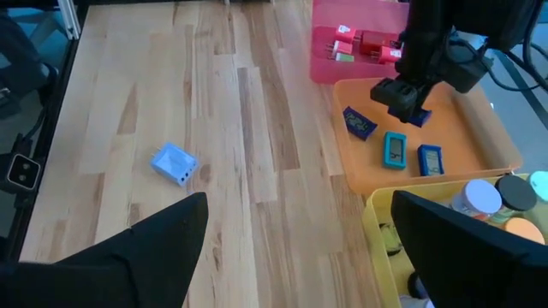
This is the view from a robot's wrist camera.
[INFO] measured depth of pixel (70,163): 43.7 centimeters
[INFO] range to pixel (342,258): 39.2 centimeters
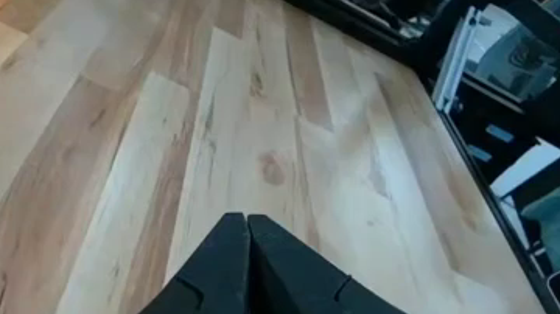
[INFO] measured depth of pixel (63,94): 28.1 centimeters
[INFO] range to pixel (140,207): 25.1 centimeters
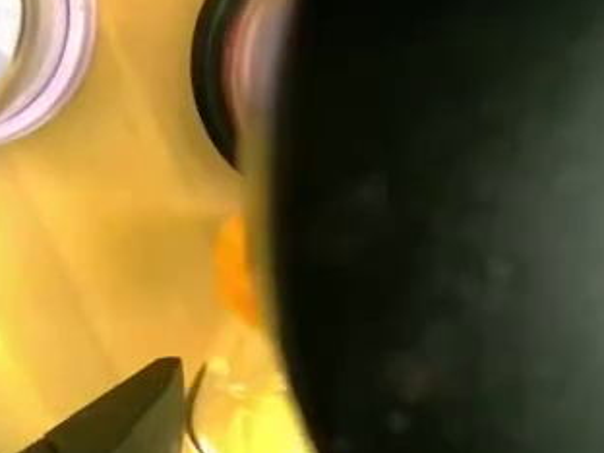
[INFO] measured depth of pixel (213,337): 12.0 centimeters
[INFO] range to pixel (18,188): 10.6 centimeters
